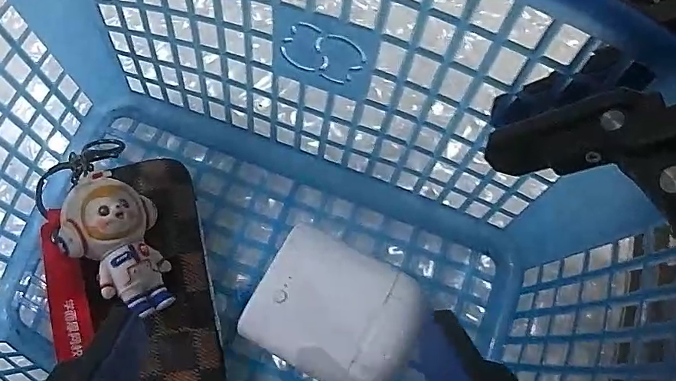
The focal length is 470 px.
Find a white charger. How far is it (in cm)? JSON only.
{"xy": [339, 313], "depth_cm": 16.5}
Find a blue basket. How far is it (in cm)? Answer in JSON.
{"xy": [314, 44], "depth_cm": 15.2}
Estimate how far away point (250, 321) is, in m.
0.168
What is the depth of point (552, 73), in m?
0.118
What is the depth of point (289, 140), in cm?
21.0
